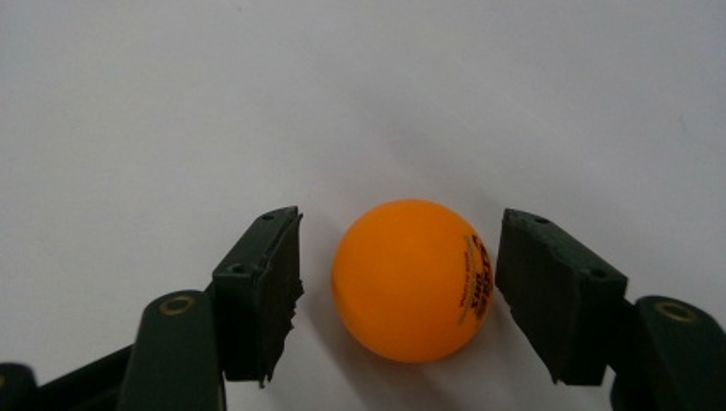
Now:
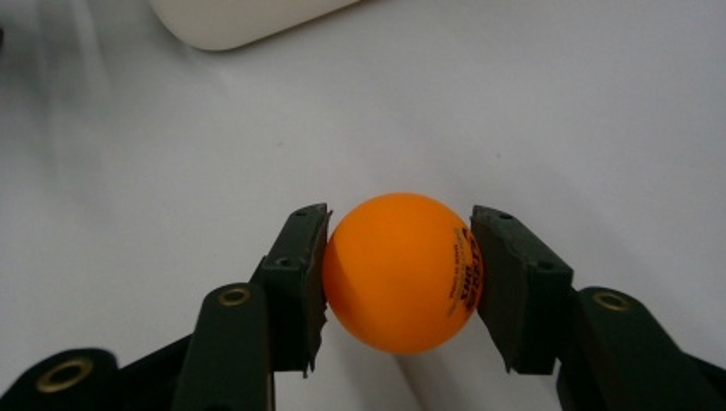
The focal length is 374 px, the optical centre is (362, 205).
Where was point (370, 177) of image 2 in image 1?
[103, 51]
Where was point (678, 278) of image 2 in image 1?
[405, 84]
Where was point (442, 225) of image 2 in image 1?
moved
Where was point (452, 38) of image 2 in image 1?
out of view
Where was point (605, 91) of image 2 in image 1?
out of view
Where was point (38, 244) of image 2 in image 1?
out of view
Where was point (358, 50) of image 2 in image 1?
out of view
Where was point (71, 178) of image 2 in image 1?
out of view
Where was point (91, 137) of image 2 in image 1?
out of view
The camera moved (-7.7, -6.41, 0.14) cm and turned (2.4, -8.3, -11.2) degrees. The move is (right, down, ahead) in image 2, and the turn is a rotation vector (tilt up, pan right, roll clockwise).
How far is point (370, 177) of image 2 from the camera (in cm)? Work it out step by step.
Same point in image 1: (103, 51)
Lens distortion: small
Corrected for the turn = (103, 51) rotated by (-2.4, 8.3, 11.2) degrees = (209, 42)
Shift in x = 209 − 370 = -161 px
Pixels from centre = 209 − 362 = -153 px
Depth = (focal length × move right − pixels from centre × move ahead) ÷ shift = (374 × (-7.7) − (-153) × 0.14) ÷ (-161) = (-2879.8 − (-21.42)) ÷ (-161) = -2858.38 ÷ (-161) = 17.8 cm
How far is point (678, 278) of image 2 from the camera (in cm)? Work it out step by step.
Same point in image 1: (405, 84)
Lens distortion: small
Corrected for the turn = (405, 84) rotated by (-2.4, 8.3, 11.2) degrees = (482, 114)
Shift in x = 482 − 678 = -196 px
Pixels from centre = 482 − 362 = 120 px
Depth = (focal length × move right − pixels from centre × move ahead) ÷ shift = (374 × (-7.7) − 120 × 0.14) ÷ (-196) = (-2879.8 − 16.8) ÷ (-196) = -2896.6 ÷ (-196) = 14.8 cm
